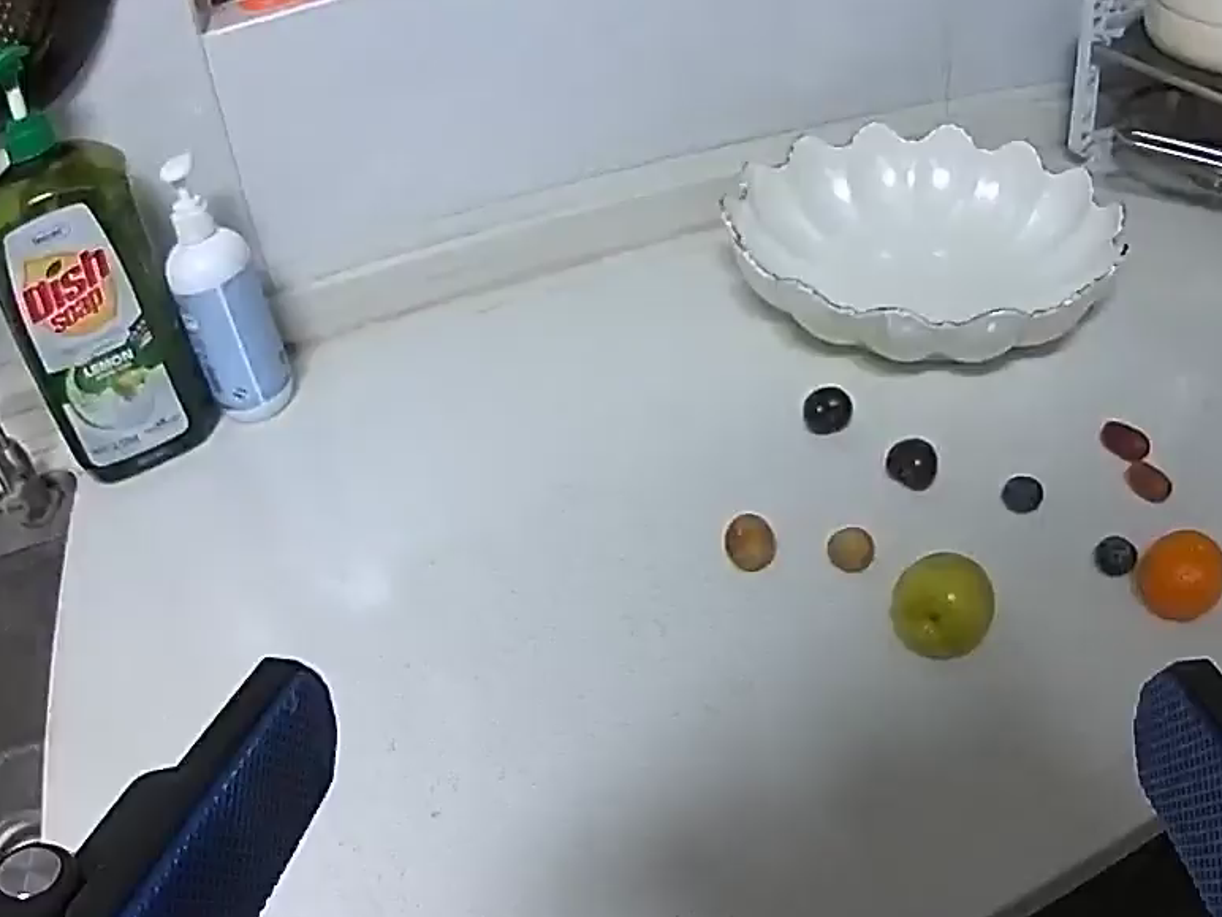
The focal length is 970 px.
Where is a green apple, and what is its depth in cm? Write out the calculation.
Position in the image: (944, 596)
Edge pixels: (941, 551), (941, 658)
Size in pixels = 658 - 551 = 107 px
Actual size ≈ 4.9 cm
Depth = focal length × actual size / size in pixels = 970 × 4.9 / 107 = 44.4 cm
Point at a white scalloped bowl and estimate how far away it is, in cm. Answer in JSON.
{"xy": [944, 246], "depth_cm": 73.0}
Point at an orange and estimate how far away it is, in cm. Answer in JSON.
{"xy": [1181, 574], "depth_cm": 43.4}
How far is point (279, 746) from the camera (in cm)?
9.2
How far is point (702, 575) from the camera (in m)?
0.495
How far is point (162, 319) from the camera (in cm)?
54.9
